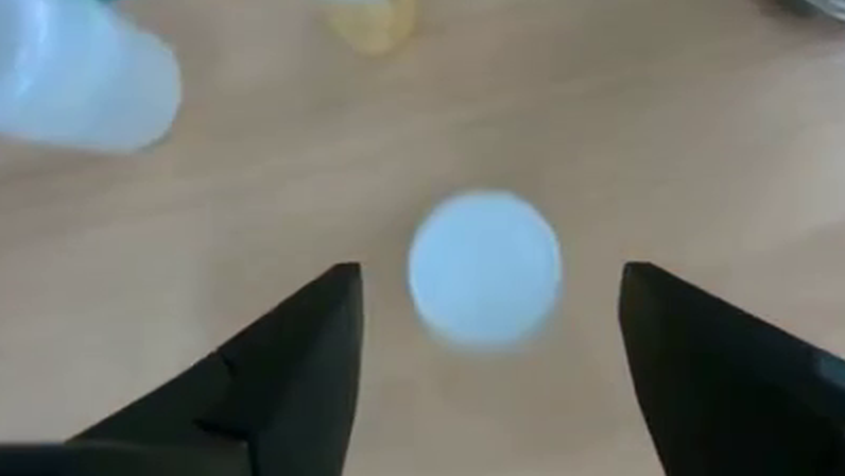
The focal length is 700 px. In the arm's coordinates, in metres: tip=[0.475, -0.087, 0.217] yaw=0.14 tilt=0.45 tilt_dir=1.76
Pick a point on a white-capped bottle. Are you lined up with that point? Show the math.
White-capped bottle: at (483, 266)
Spot straight below the gripper: (510, 299)
Offset right in the image ≈ -0.004 m
Offset up in the image ≈ 0.005 m
Image right, in the arm's axes = (cos(yaw), sin(yaw)) = (cos(0.14), sin(0.14)) = (0.990, 0.140)
Image up, in the arm's axes = (-sin(yaw), cos(yaw)) = (-0.140, 0.990)
Move = offset right × image right + offset up × image up = -0.004 × (0.990, 0.140) + 0.005 × (-0.140, 0.990) = (-0.005, 0.004) m
Goal = tip + move = (0.475, -0.087) + (-0.005, 0.004) = (0.470, -0.083) m
Length of the move = √((-0.005)² + 0.004²) = 0.006 m
Lined up (within 0.02 m)? 0.006 < 0.02, so yes
